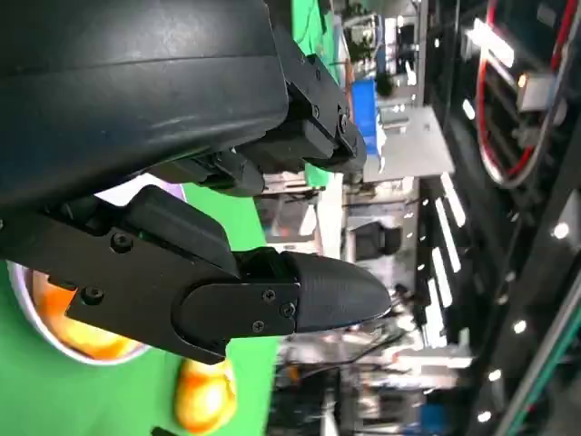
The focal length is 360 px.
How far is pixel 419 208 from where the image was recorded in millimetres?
5828

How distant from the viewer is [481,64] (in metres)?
5.688

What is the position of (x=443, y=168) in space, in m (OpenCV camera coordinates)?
(0.584, -0.202, 1.409)

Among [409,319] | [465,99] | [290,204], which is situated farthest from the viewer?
[465,99]

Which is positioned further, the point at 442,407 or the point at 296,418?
the point at 442,407

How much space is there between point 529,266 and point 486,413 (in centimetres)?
224.2

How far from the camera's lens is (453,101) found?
19.998ft

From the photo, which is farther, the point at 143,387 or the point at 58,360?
the point at 143,387

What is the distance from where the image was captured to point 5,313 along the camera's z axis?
21.8 cm

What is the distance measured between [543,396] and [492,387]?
2.655ft

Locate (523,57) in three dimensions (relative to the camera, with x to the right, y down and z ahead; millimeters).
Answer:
(2984, -2129, 4627)

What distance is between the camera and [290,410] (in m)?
2.653

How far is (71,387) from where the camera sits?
26.0cm

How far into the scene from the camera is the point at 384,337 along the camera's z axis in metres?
2.657

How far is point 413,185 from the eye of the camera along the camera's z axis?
5.906 metres

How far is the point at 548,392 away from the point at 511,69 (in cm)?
422.2

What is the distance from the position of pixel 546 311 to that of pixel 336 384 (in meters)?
2.874

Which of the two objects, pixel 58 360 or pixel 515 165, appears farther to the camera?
pixel 515 165

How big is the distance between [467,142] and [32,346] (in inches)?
266.37

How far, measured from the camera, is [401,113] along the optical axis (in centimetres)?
168.4

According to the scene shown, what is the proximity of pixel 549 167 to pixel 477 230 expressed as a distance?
5.278 ft

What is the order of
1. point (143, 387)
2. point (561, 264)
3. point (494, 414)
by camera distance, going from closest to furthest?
point (143, 387), point (561, 264), point (494, 414)

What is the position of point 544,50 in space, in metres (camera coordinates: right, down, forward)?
(3.037, -2.074, 4.314)
